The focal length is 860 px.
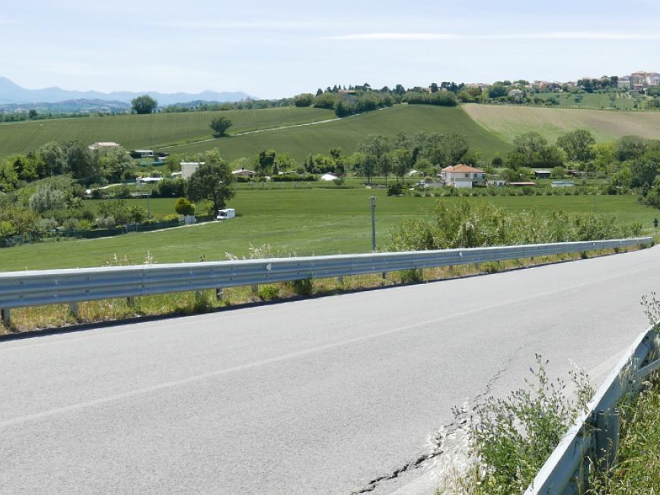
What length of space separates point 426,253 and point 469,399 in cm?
1579

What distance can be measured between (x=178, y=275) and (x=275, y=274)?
3010 mm

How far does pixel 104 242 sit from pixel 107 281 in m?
64.0

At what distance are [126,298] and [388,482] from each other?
8951 millimetres

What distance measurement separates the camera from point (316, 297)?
1782 centimetres

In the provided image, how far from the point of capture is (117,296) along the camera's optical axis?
13168 mm

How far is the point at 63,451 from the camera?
5.87 m

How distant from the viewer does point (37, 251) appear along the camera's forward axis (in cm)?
6740

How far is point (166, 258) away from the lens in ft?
189

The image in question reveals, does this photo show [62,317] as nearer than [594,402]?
No

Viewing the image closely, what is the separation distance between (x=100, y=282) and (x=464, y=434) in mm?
8285

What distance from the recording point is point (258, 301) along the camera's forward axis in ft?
53.1

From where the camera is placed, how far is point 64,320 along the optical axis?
12.2 meters

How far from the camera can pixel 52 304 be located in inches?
481

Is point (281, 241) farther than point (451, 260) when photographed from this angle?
Yes

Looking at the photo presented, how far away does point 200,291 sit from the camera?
1504cm

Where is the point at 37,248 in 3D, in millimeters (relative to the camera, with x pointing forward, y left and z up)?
(70826, 24511, -99)

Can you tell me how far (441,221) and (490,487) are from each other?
3057cm

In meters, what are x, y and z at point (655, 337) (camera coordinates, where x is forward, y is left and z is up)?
(7.09, -2.60, -0.72)

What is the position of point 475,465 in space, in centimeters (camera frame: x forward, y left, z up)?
(515, -85, -129)

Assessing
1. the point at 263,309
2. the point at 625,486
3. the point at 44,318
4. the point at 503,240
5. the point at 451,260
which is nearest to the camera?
the point at 625,486

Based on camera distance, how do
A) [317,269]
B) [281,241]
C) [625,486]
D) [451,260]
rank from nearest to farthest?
1. [625,486]
2. [317,269]
3. [451,260]
4. [281,241]

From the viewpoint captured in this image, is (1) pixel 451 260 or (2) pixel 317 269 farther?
(1) pixel 451 260
